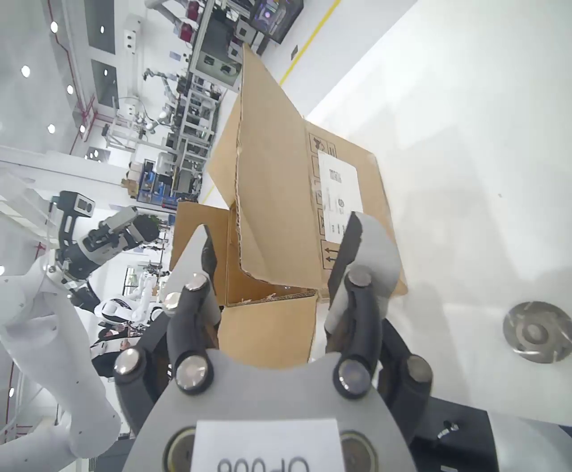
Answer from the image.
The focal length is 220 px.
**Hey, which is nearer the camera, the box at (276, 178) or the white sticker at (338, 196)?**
the box

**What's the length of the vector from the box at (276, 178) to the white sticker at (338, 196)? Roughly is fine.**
101 mm

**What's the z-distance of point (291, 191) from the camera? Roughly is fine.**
210 mm

